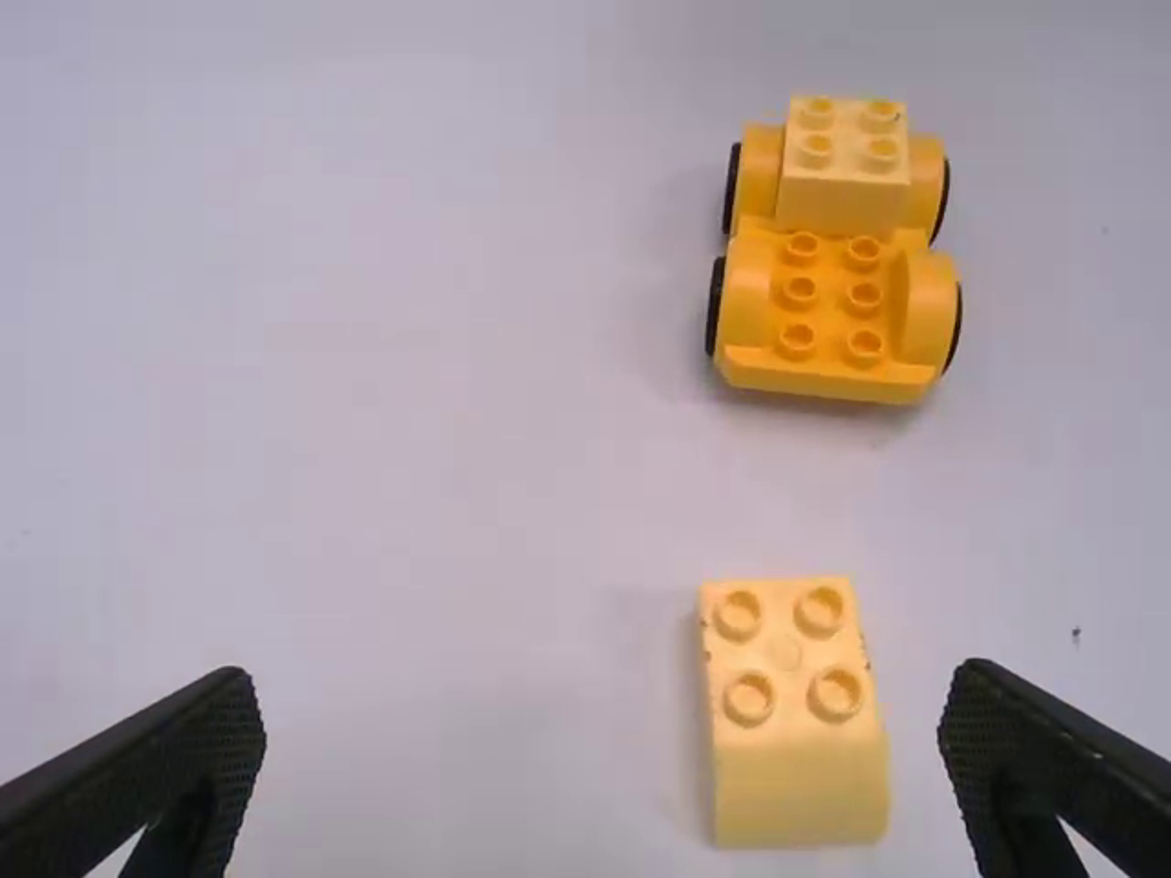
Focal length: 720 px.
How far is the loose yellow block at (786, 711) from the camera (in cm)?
13.4
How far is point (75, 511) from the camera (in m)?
0.192
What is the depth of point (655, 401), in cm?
19.8
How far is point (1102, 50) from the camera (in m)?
0.266
